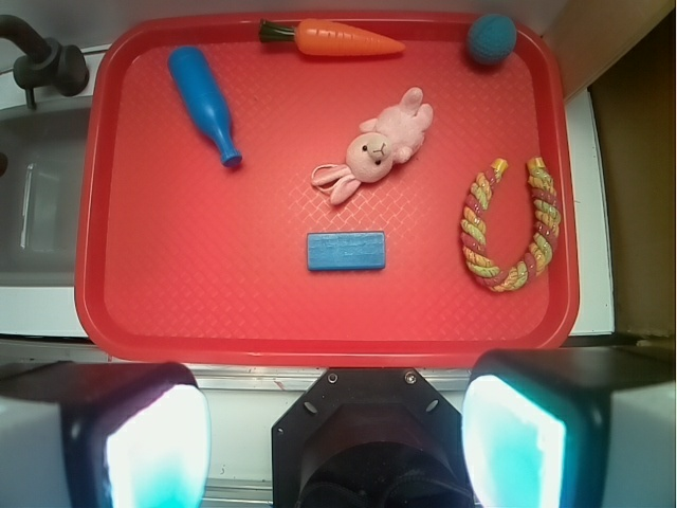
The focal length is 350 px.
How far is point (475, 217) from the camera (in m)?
0.290
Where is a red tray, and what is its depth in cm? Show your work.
Pixel: (211, 316)
Endpoints: (82, 187), (570, 192)
Size in the image = √((570 - 82)² + (192 - 187)²) = 488 px
Real size ≈ 42.4 cm
Distance = focal length · real size / size in the image = 350 · 42.4 / 488 = 30.4 cm
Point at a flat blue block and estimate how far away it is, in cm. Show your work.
Pixel: (346, 251)
Endpoints: (308, 252), (385, 250)
Size in the image = √((385 - 308)² + (252 - 250)²) = 77 px
Real size ≈ 6.4 cm
Distance = focal length · real size / size in the image = 350 · 6.4 / 77 = 29.1 cm
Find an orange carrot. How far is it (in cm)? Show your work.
Pixel: (340, 39)
Endpoints: (259, 37), (388, 37)
Size in the image = 388 - 259 = 129 px
Real size ≈ 11.6 cm
Distance = focal length · real size / size in the image = 350 · 11.6 / 129 = 31.5 cm
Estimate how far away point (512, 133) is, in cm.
30.6
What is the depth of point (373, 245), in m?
0.290
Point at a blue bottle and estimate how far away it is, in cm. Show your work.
Pixel: (204, 105)
Endpoints: (189, 115), (224, 98)
Size in the image = √((224 - 189)² + (115 - 98)²) = 39 px
Real size ≈ 3.4 cm
Distance = focal length · real size / size in the image = 350 · 3.4 / 39 = 30.5 cm
